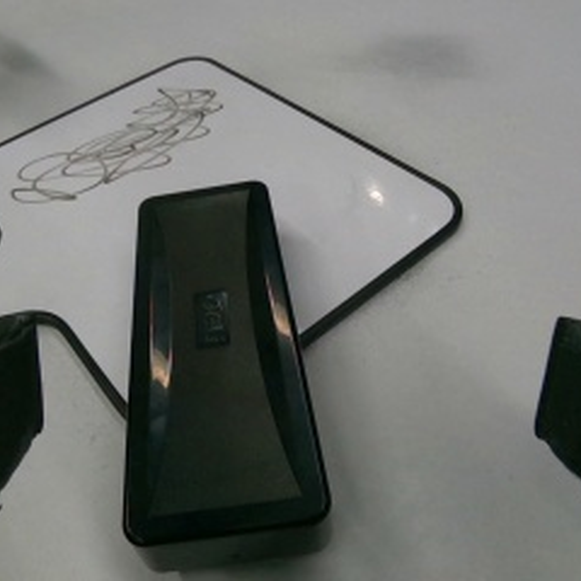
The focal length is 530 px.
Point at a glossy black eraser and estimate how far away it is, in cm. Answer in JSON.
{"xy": [221, 364], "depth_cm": 14.8}
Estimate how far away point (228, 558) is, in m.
0.134
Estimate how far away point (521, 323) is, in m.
0.181
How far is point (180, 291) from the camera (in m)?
0.167
